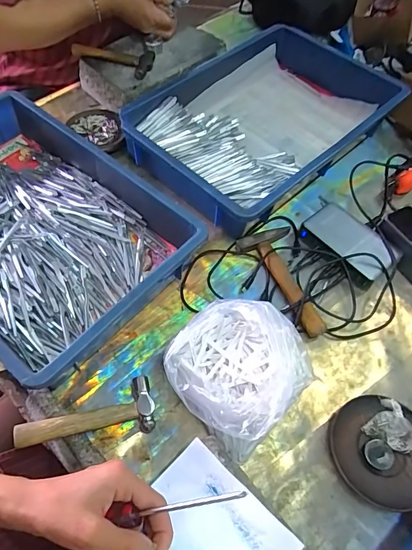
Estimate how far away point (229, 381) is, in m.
0.383
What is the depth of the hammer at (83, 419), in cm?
43.7
